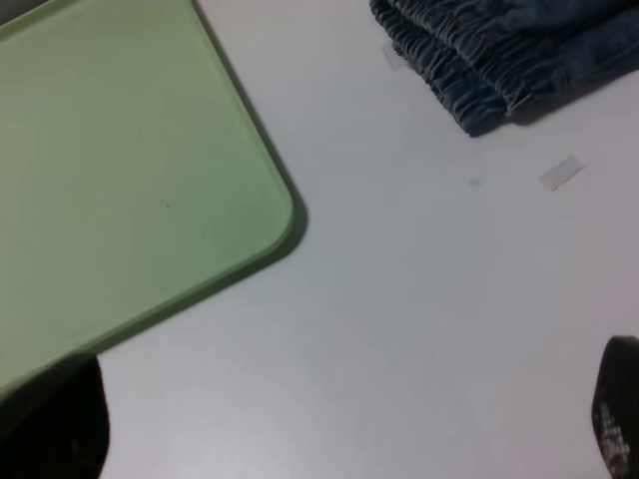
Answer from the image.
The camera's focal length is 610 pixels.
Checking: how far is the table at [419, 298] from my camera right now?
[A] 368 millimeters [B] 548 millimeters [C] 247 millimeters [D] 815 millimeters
[A] 368 millimeters
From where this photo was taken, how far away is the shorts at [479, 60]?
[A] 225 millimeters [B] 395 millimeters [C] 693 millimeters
[B] 395 millimeters
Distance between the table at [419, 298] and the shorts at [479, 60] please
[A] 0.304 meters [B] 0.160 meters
[B] 0.160 meters
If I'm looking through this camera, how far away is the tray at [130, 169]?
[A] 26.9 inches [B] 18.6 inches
[B] 18.6 inches
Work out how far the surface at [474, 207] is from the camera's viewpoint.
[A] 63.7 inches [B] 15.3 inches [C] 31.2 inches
[B] 15.3 inches
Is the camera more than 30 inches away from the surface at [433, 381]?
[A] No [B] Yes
[A] No
